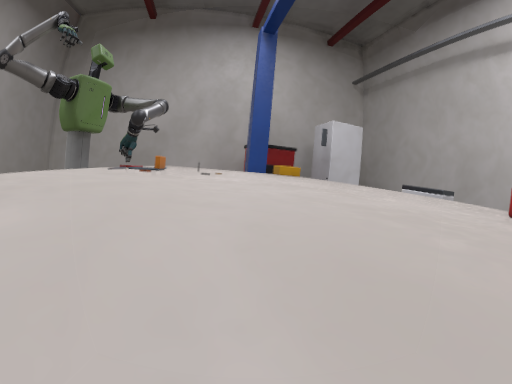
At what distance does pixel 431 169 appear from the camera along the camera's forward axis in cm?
280.2

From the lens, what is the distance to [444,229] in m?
0.18

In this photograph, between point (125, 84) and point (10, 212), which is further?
point (125, 84)

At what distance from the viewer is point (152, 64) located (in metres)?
3.57

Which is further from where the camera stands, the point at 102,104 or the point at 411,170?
the point at 411,170

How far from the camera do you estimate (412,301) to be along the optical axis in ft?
0.20

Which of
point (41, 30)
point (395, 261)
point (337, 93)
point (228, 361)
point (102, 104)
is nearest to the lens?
point (228, 361)

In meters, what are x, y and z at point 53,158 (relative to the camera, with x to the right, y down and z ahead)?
(-3.874, -0.641, 3.344)

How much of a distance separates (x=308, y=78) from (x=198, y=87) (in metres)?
2.10

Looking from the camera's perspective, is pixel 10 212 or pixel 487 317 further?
pixel 10 212

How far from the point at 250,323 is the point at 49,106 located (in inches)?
202.28

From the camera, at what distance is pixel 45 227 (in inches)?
3.59

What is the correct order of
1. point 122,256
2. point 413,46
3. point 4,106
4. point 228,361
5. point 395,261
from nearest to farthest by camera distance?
point 228,361
point 122,256
point 395,261
point 4,106
point 413,46

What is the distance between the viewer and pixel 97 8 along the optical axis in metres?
3.00

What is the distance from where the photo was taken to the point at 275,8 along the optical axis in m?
2.05

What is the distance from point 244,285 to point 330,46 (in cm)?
541.6

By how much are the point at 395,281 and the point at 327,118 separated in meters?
4.73

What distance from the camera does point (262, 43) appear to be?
2613 millimetres

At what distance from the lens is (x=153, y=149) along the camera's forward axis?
3.78m

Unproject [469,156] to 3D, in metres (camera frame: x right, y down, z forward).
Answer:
(2.723, -0.453, 2.134)

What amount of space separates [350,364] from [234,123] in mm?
4183

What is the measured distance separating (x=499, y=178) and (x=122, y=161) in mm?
5521

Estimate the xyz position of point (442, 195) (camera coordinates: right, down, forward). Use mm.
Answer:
(1794, 34, 1791)
